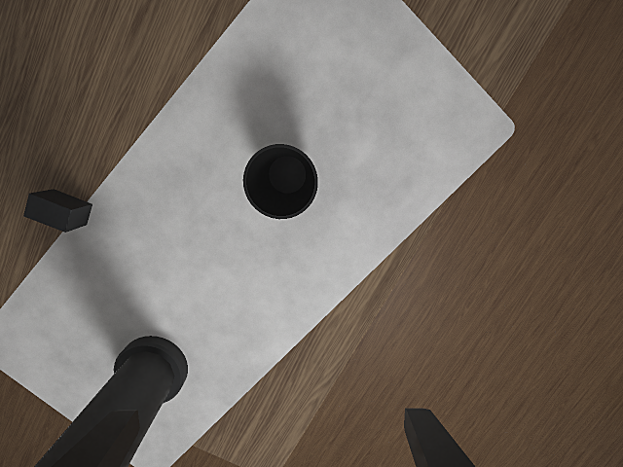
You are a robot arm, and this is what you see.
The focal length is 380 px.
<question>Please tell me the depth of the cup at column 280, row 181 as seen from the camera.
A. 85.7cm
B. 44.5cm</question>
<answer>B.</answer>
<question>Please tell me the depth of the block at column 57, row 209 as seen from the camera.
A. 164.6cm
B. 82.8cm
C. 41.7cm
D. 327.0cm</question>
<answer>C.</answer>
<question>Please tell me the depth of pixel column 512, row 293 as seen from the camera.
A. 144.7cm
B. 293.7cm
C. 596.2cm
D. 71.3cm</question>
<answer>A.</answer>
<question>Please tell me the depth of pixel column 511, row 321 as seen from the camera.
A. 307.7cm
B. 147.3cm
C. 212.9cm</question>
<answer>B.</answer>
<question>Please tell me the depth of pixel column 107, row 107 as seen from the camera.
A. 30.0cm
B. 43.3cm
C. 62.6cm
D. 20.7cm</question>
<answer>B.</answer>
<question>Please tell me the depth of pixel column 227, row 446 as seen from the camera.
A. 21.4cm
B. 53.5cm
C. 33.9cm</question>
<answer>B.</answer>
